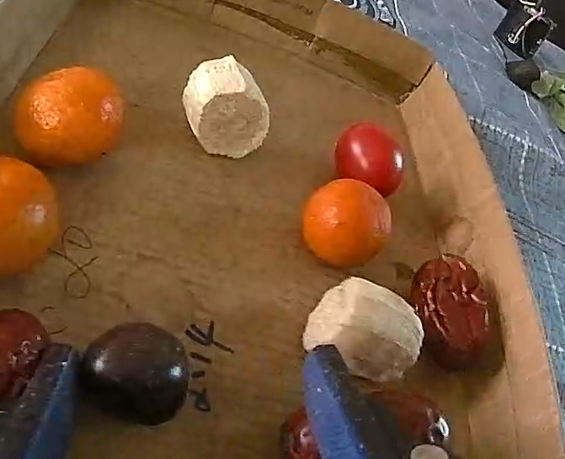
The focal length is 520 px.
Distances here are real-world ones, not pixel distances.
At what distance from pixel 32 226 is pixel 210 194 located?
0.072m

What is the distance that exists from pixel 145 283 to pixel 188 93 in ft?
0.249

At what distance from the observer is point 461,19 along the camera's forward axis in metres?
0.522

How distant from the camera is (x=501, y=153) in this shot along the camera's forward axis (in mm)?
322

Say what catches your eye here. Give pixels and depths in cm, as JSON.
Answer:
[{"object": "cardboard tray", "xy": [492, 194], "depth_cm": 21.3}]

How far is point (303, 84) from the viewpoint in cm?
26.0

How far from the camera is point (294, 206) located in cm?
19.7

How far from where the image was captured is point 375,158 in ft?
0.674

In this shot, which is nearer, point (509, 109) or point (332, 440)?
point (332, 440)

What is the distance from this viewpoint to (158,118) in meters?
0.195

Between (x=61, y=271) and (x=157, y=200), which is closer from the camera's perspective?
(x=61, y=271)

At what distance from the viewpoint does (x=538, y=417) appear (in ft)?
0.491

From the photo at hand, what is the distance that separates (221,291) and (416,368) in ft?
0.247

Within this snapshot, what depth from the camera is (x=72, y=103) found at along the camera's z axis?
0.142m

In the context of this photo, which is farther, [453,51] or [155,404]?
[453,51]

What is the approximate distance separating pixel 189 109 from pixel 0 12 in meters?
0.077

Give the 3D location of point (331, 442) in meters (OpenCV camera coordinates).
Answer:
(0.011, 0.042, 0.096)

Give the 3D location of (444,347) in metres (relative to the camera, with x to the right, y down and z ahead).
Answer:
(0.057, 0.040, 0.171)
